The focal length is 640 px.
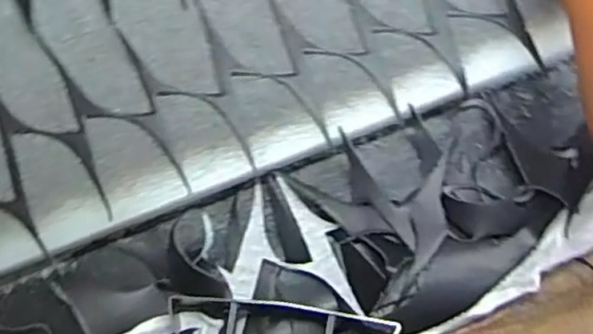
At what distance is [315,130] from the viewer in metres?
0.540

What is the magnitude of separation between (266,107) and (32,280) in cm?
25.2

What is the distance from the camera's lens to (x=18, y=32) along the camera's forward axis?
21.34 inches

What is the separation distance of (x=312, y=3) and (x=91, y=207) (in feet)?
0.835

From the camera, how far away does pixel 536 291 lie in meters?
0.512

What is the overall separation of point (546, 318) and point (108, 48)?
0.420 meters

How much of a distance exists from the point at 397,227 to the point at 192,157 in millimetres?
182

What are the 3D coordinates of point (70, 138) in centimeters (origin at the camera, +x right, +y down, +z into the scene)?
(-19.0, -2.4, 53.0)

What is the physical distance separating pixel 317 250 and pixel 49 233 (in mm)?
221

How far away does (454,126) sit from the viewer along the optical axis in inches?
22.75

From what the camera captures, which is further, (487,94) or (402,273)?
(487,94)

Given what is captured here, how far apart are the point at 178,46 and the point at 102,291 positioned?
216mm

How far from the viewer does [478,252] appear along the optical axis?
0.529 meters

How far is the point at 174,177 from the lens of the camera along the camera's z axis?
0.524 metres

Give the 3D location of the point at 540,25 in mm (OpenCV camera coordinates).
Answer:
(207, -120, 558)

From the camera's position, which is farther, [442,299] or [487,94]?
[487,94]

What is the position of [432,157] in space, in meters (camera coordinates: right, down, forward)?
(0.119, -0.008, 0.566)

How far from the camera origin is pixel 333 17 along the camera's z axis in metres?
0.556

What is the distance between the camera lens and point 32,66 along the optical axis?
53.8 centimetres

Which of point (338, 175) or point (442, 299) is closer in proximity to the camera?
point (442, 299)

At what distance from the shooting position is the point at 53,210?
515mm
